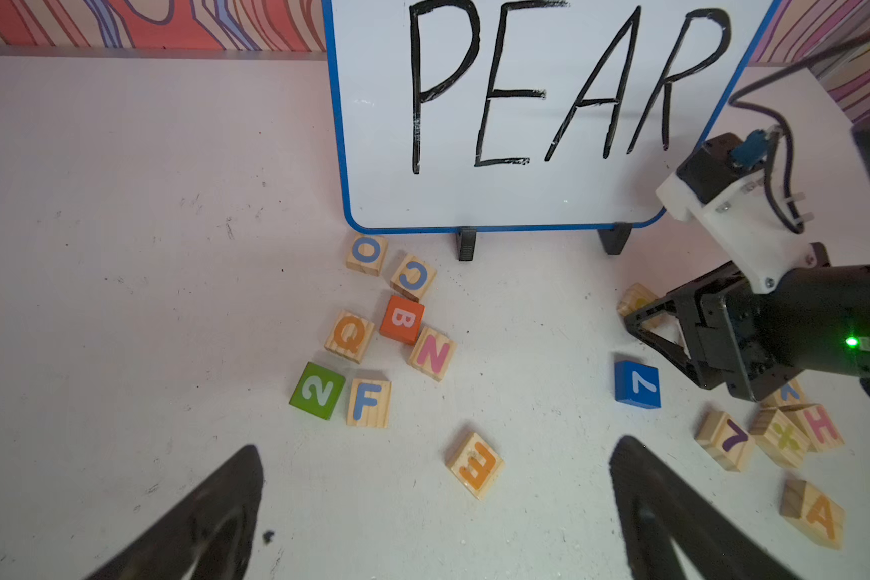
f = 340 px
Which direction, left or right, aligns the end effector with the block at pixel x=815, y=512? right
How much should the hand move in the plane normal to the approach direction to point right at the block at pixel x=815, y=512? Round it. right 29 centimeters, down 17 centimeters
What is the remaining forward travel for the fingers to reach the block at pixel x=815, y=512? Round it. 9 centimeters
